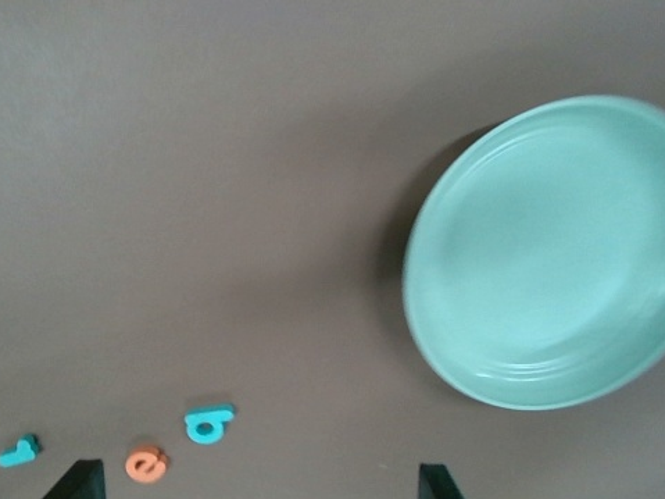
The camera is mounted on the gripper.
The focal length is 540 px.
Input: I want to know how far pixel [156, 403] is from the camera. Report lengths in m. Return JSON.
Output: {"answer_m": 0.350}
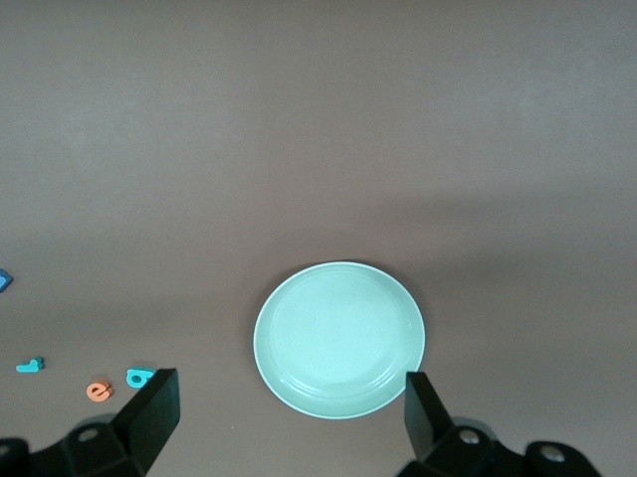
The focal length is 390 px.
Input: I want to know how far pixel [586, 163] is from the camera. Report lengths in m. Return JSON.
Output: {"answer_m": 0.431}
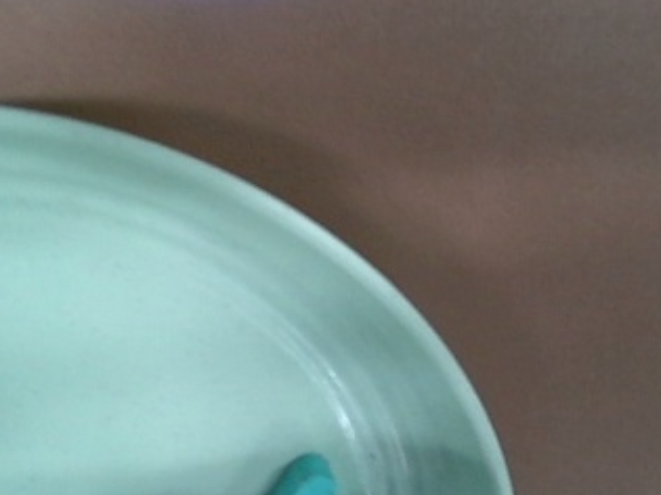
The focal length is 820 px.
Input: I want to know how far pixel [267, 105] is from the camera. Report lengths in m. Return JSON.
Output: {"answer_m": 0.146}
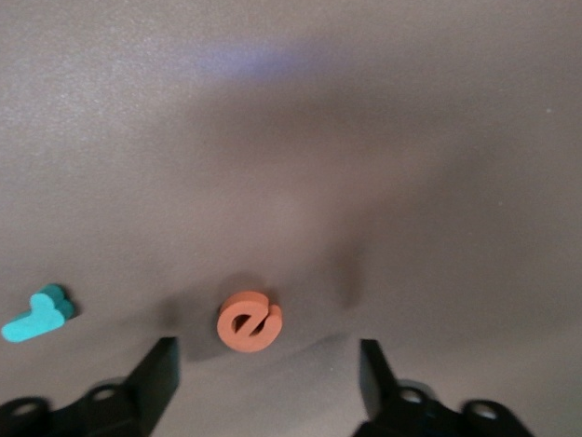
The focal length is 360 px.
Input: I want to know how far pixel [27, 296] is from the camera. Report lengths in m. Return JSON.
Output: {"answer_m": 0.146}
